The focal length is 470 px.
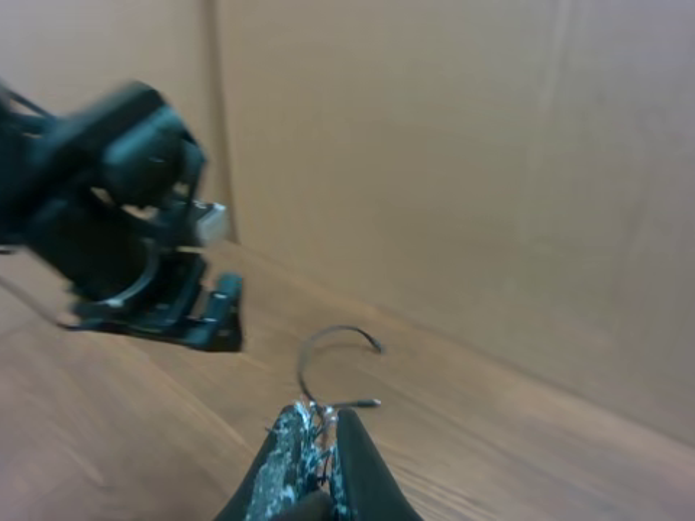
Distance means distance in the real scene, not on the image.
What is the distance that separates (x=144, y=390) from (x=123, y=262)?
51.9 centimetres

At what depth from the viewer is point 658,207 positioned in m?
0.569

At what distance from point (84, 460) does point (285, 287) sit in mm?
492

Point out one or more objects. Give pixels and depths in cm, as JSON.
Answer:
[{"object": "cardboard wall", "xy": [524, 188], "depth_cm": 66.5}]

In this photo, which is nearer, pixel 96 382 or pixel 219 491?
pixel 219 491

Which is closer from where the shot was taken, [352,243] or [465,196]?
[465,196]

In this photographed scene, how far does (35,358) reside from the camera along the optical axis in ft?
2.677

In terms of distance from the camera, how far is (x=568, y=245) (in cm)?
65.5

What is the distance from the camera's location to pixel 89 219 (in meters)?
0.278

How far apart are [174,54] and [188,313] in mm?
817

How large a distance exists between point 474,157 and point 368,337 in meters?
0.363

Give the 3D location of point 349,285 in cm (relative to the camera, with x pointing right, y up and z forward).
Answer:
(0.3, -5.2, 97.1)

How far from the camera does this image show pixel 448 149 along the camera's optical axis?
2.351ft

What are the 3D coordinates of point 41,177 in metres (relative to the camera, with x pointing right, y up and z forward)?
(-0.167, 0.045, 0.248)

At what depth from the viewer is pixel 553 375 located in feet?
2.445

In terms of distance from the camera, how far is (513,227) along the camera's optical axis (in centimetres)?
69.9

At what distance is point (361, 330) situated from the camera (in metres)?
0.869

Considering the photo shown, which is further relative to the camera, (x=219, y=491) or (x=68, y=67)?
(x=68, y=67)
